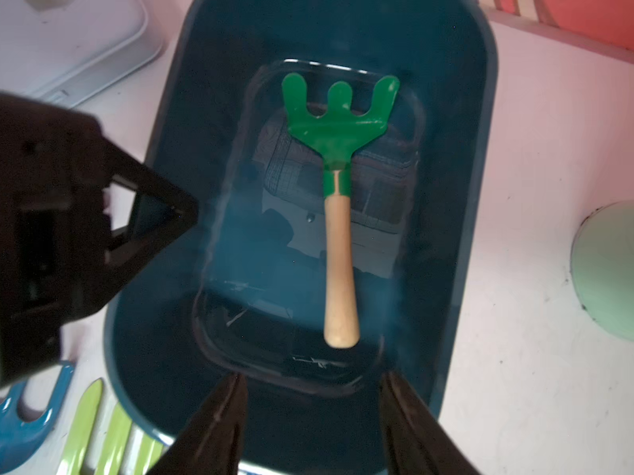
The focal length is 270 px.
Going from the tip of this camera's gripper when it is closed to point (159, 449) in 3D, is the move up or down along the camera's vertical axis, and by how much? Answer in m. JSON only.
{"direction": "down", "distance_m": 0.098}

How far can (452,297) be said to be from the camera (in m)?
0.131

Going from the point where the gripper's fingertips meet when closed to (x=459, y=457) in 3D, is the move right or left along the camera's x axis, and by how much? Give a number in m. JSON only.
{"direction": "right", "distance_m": 0.030}

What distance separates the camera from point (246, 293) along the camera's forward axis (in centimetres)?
21.4

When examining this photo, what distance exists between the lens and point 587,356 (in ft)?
0.697

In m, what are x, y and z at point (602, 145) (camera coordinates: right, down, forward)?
(0.249, -0.075, 0.230)

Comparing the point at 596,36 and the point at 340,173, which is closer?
the point at 340,173

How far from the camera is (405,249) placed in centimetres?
21.4

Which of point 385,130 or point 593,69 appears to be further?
point 593,69

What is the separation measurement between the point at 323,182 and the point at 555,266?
20.3 cm

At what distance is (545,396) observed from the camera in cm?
20.9

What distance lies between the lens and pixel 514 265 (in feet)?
0.717

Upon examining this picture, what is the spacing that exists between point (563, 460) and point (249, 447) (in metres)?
0.243

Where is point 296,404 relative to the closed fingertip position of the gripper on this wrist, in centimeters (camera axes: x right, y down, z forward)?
(-1.6, 5.9, 9.2)

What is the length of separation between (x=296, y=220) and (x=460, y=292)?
0.131 metres

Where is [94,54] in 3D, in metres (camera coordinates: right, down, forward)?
(-0.179, -0.138, 0.215)

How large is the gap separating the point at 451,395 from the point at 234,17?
30.9 centimetres

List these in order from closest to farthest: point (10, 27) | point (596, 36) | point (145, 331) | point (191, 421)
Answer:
point (191, 421) < point (145, 331) < point (10, 27) < point (596, 36)

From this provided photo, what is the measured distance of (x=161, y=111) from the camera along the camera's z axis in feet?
0.525

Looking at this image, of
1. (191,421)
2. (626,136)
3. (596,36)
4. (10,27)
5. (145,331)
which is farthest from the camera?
(596,36)

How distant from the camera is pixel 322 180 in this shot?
22.3cm

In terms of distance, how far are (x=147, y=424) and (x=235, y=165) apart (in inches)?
6.74

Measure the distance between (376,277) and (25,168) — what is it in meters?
0.198

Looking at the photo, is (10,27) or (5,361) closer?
(5,361)

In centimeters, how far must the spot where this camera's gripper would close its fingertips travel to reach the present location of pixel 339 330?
9.2

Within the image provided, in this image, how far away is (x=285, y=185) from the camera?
0.731 feet

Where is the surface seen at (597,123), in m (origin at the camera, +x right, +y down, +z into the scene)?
(0.247, -0.094, 0.232)
